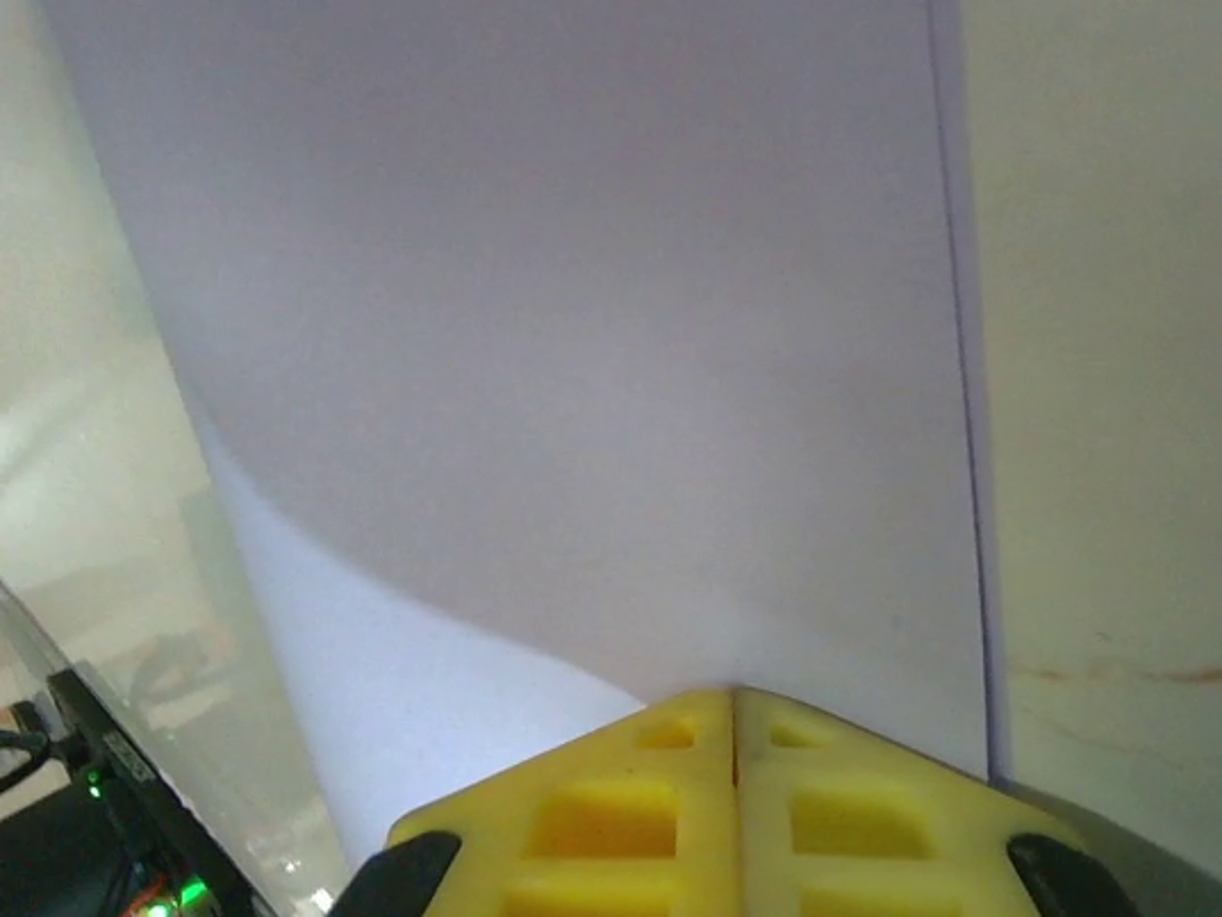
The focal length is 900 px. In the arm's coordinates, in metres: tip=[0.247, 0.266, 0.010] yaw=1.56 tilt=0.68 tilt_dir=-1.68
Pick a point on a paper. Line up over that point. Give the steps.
Paper: at (572, 278)
Going straight down, the gripper lands at: (740, 730)
Error right in the picture ≈ -0.019 m
Error up in the picture ≈ 0.046 m
Picture right, in the arm's axes = (cos(yaw), sin(yaw)) = (cos(1.56), sin(1.56)) = (0.011, 1.000)
Picture up, in the arm's axes = (-sin(yaw), cos(yaw)) = (-1.000, 0.011)
Move = error right × picture right + error up × picture up = -0.019 × (0.011, 1.000) + 0.046 × (-1.000, 0.011) = (-0.046, -0.018) m
Target = tip + move = (0.247, 0.266) + (-0.046, -0.018) = (0.201, 0.248) m
Distance to move = √((-0.046)² + (-0.018)²) = 0.049 m
Lined up before the move (within 0.02 m)? 0.049 ≥ 0.02, so no
